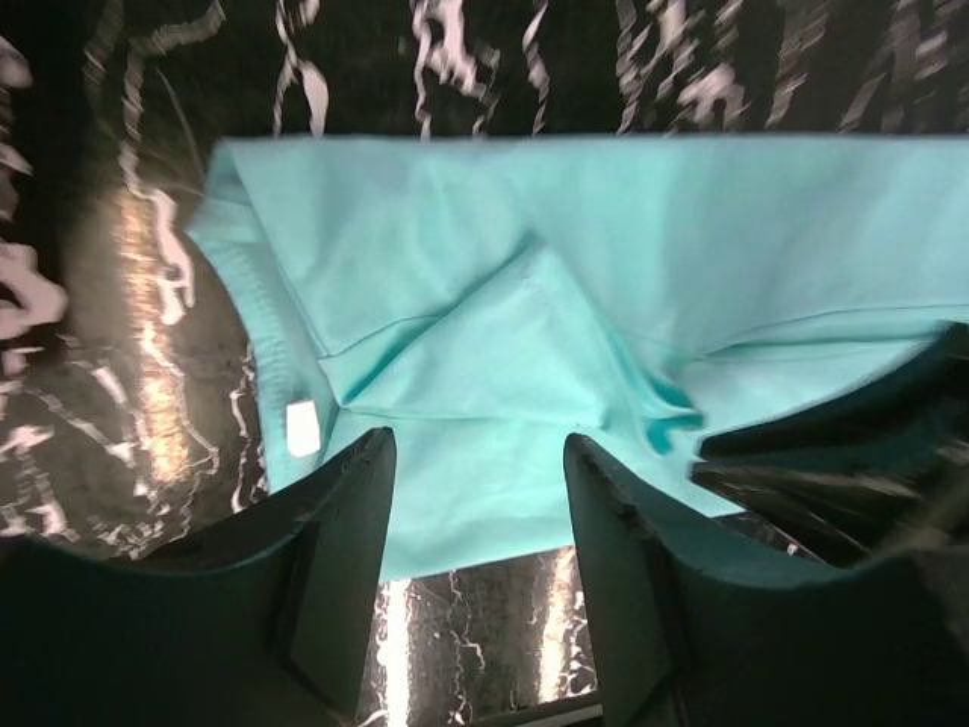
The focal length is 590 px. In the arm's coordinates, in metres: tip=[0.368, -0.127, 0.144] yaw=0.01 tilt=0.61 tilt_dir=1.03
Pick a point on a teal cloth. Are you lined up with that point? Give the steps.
Teal cloth: at (486, 299)
Spot straight below the gripper: (391, 326)
Gap right in the picture ≈ 0.042 m
Gap up in the picture ≈ 0.010 m
Picture right, in the arm's axes = (cos(yaw), sin(yaw)) = (cos(0.01), sin(0.01)) = (1.000, 0.010)
Picture up, in the arm's axes = (-sin(yaw), cos(yaw)) = (-0.010, 1.000)
Move = gap right × picture right + gap up × picture up = 0.042 × (1.000, 0.010) + 0.010 × (-0.010, 1.000) = (0.042, 0.010) m
New position = tip + move = (0.368, -0.127) + (0.042, 0.010) = (0.410, -0.117) m
Length of the move = √(0.042² + 0.010²) = 0.043 m
Lined up (within 0.02 m)? 0.043 ≥ 0.02, so no
